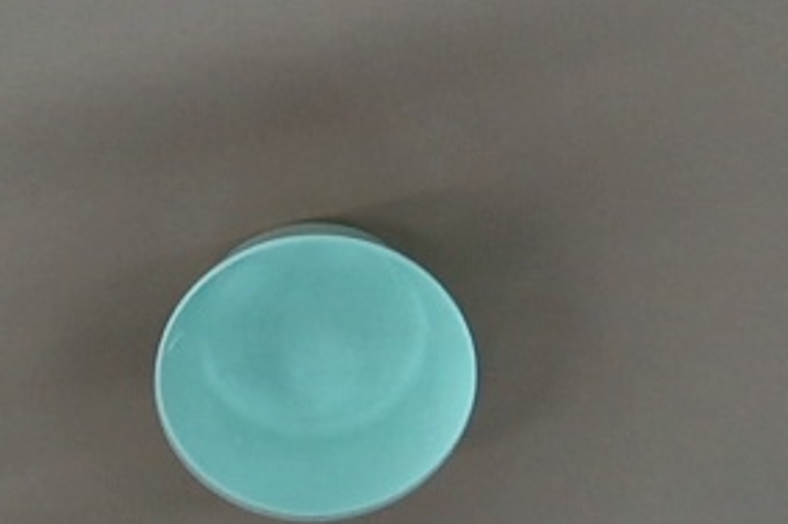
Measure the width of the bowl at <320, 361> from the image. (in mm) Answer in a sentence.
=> The physical width of the bowl at <320, 361> comes out to 120 mm.
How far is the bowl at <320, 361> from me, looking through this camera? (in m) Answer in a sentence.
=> The estimated depth of the bowl at <320, 361> from the camera is 0.450 m.
